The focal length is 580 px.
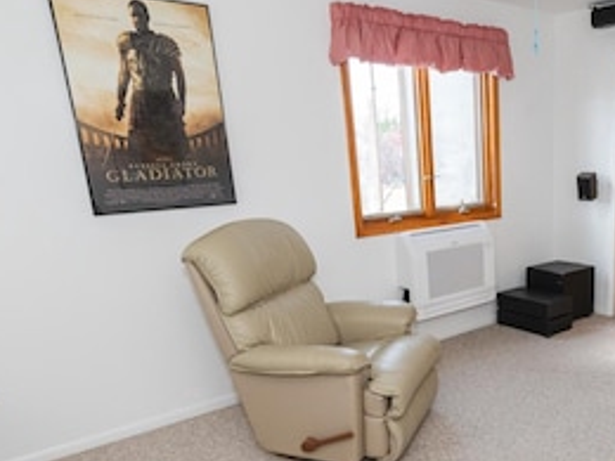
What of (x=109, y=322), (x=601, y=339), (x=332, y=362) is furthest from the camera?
(x=601, y=339)

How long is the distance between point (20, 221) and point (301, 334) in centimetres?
124

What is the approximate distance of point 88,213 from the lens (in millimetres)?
3075

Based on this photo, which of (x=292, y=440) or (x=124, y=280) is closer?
(x=292, y=440)

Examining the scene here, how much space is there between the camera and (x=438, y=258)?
3.90 metres

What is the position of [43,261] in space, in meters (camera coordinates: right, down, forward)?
(-1.07, 0.18, 3.01)

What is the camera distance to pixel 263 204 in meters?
3.46

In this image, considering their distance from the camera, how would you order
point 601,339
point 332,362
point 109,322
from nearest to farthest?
point 332,362, point 109,322, point 601,339

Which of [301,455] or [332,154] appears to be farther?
[332,154]

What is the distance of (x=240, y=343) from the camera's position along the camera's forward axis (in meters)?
2.63

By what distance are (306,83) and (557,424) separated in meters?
2.30

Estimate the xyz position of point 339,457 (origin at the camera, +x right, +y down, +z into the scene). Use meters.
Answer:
(0.14, 0.97, 2.44)

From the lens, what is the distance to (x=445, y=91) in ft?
13.6

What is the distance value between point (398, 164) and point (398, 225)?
414 millimetres

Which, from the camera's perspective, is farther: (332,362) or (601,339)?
(601,339)

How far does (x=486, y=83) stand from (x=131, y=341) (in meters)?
2.88

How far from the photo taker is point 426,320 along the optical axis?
3.99 m

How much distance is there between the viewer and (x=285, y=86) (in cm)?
349

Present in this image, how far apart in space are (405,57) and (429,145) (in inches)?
22.8

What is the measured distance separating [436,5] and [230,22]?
4.55 ft

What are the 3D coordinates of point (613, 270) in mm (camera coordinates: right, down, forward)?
(2433, 290, 4204)

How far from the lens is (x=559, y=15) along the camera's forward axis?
4.43 m

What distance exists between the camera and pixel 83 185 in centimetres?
306
